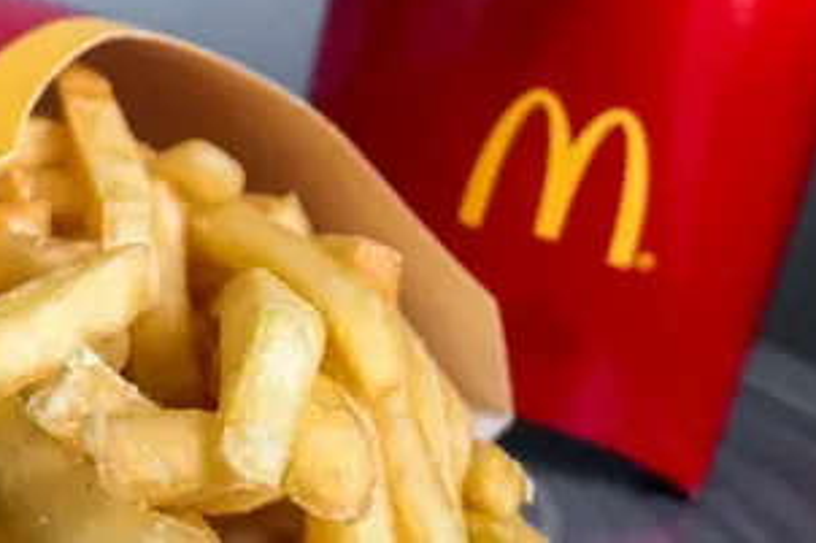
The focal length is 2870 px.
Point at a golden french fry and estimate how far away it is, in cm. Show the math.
Pixel: (168, 314)
Edge pixels: (163, 182), (168, 403)
Size in pixels = sqrt((168 - 163)^2 + (403 - 182)^2) = 221 px
Actual size ≈ 3.4 cm
Distance from the camera = focal length * actual size / size in pixels = 2870 * 3.4 / 221 = 44.2 cm
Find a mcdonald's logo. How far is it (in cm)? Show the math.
Pixel: (568, 174)
Edge pixels: (485, 139), (644, 203)
Size in pixels = sqrt((644 - 485)^2 + (203 - 139)^2) = 171 px
Actual size ≈ 3.2 cm
Distance from the camera = focal length * actual size / size in pixels = 2870 * 3.2 / 171 = 53.7 cm
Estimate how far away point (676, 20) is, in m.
0.521
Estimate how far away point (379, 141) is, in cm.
55.8
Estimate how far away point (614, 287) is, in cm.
53.9
